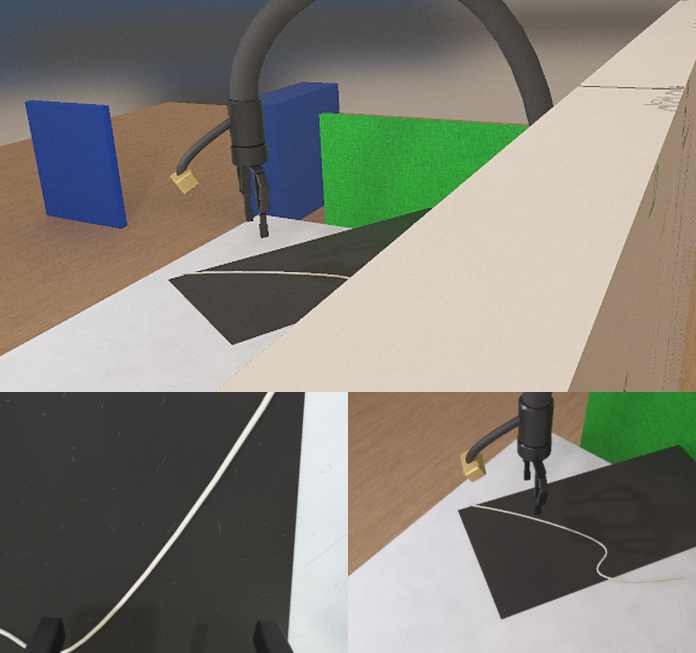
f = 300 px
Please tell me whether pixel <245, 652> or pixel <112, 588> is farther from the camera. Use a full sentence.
Between pixel <112, 588> and pixel <245, 652>, the one that lies farther from the camera is pixel <245, 652>.
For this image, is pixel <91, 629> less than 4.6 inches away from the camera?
No
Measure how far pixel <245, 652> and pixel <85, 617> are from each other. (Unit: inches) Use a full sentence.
The Euclidean distance from pixel <245, 652> to pixel <85, 617> measures 5.2 inches.
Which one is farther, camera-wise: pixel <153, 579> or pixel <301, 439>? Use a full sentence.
Of the pair pixel <153, 579> and pixel <301, 439>, the one farther out is pixel <153, 579>.
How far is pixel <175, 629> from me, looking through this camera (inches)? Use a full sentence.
Pixel <175, 629> is at a depth of 9.2 inches.
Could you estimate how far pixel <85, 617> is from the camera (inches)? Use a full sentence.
Pixel <85, 617> is at a depth of 8.9 inches.
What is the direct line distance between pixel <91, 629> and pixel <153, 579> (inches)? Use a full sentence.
The vector from pixel <91, 629> to pixel <153, 579> has a length of 2.8 inches.
